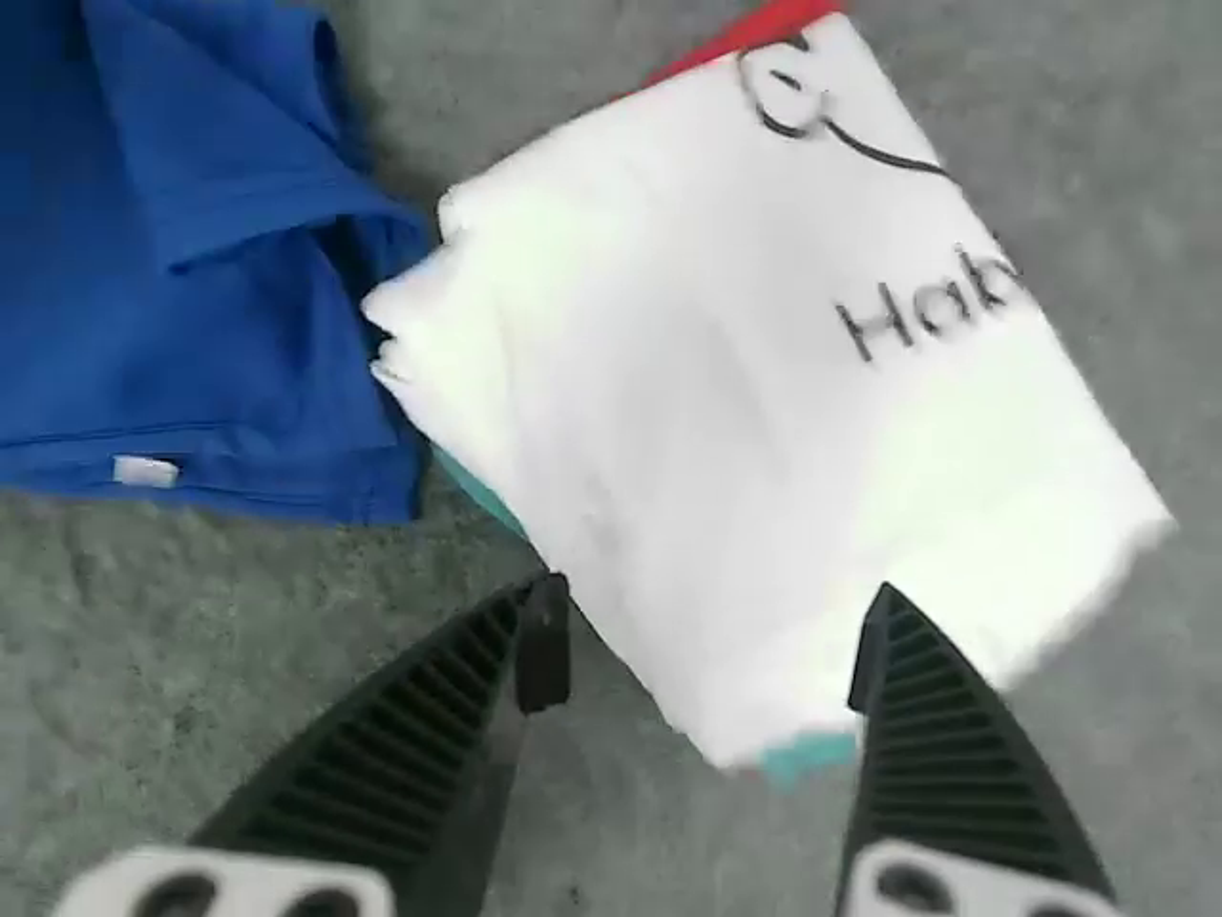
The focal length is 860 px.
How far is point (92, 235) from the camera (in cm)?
24.1
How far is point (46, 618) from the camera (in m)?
0.249
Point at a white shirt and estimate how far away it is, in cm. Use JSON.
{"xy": [764, 440], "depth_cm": 21.9}
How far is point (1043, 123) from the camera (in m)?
0.323
